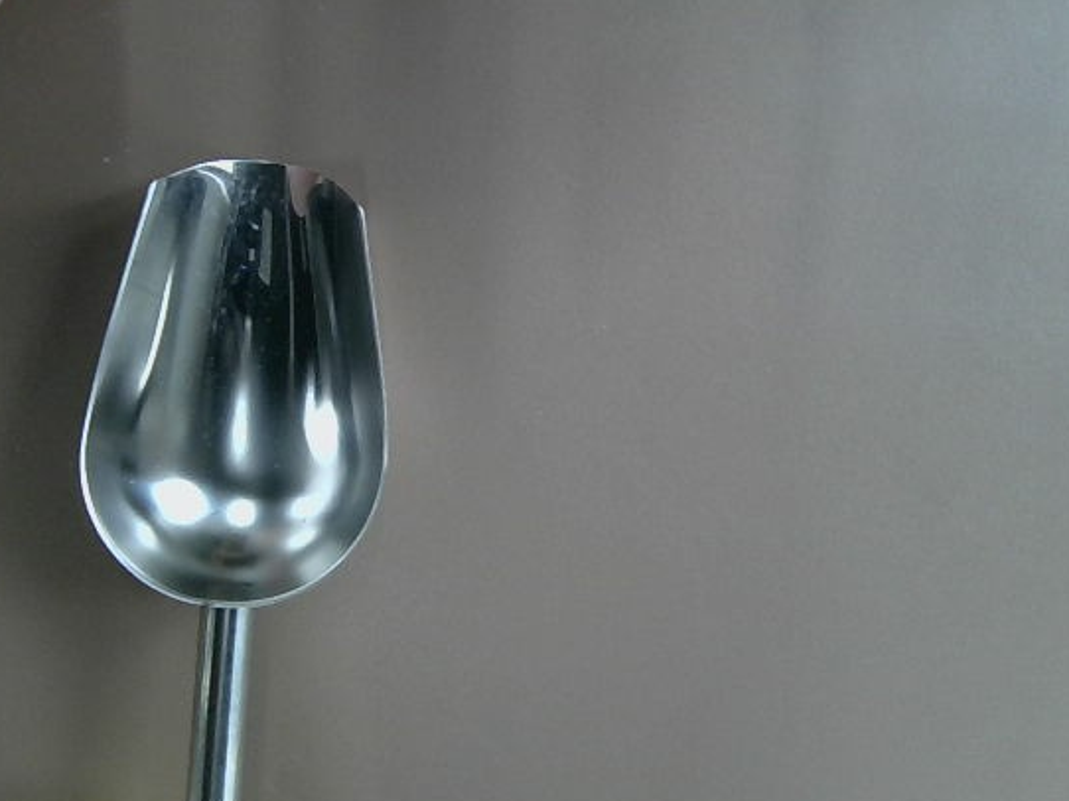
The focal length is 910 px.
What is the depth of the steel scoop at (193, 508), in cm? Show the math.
Real size: about 9.0 cm
Edges: (82, 482), (351, 545)
Size in the image = sqrt((351 - 82)^2 + (545 - 482)^2) = 276 px
Distance = focal length * real size / size in the image = 910 * 9.0 / 276 = 29.7 cm
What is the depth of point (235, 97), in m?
0.314
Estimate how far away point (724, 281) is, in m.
0.342
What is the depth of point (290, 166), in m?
0.311
